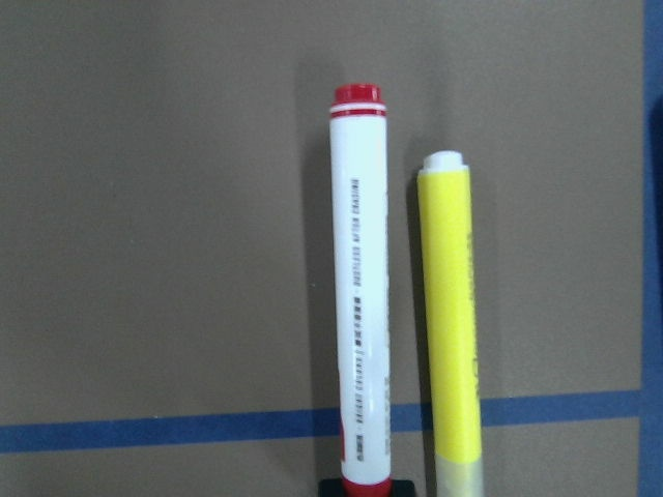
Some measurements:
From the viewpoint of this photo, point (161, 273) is one hundred fifty-six millimetres away.
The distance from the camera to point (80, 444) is one hundred sixty-two millimetres.
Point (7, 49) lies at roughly one hundred forty-six millimetres from the camera.
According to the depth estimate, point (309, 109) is one hundred fifty-one millimetres from the camera.
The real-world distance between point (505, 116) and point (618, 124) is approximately thirty-seven millimetres.
